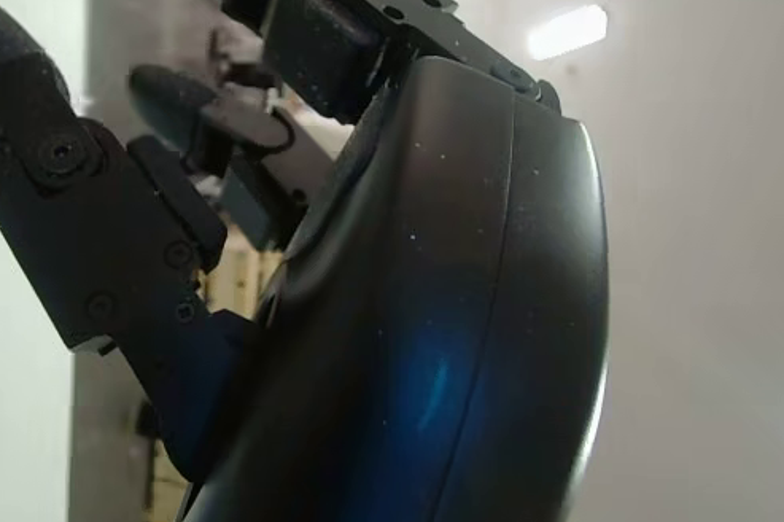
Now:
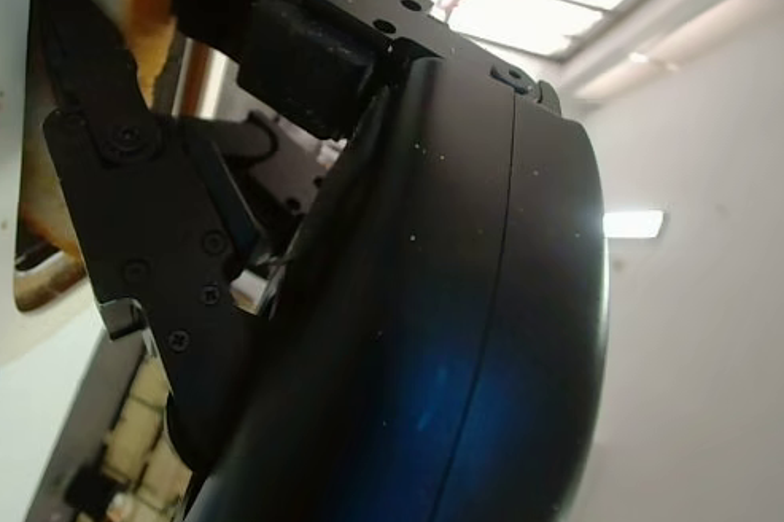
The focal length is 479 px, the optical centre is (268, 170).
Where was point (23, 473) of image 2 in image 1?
[50, 406]
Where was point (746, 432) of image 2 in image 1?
[712, 184]
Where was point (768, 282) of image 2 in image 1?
[707, 43]
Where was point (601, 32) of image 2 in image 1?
out of view
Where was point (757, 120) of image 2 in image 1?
out of view
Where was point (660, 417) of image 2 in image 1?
[633, 195]
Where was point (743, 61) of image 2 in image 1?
out of view
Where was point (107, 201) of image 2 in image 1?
on the gripper
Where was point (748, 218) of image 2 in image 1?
out of view
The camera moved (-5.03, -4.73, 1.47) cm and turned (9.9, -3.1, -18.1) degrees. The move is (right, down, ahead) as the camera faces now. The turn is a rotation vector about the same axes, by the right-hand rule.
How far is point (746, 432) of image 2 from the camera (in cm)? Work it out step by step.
Match in image 1: (712, 184)
Lens distortion: too large to triangulate
Estimated depth ≈ 200.3 cm
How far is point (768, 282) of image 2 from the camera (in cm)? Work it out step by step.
Match in image 1: (707, 43)
Lens distortion: too large to triangulate
Estimated depth ≈ 218.0 cm
